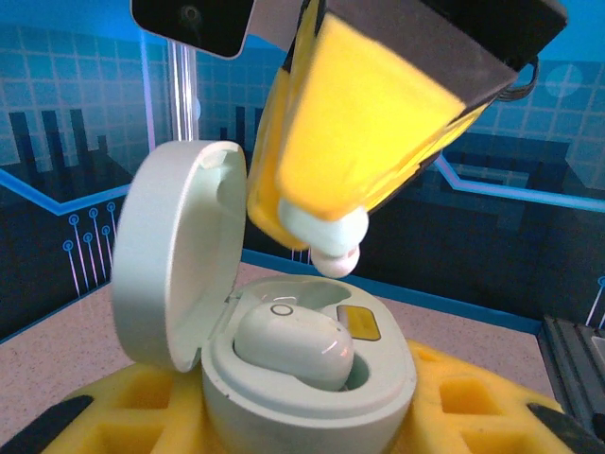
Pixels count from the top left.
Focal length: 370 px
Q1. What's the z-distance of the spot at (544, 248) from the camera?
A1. 0.594 metres

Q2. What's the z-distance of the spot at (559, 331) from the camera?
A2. 0.588 metres

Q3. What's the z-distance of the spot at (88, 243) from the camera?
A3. 0.629 metres

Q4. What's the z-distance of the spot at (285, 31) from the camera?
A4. 0.147 metres

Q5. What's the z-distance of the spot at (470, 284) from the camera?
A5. 0.660 metres

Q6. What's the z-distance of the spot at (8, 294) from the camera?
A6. 0.523 metres

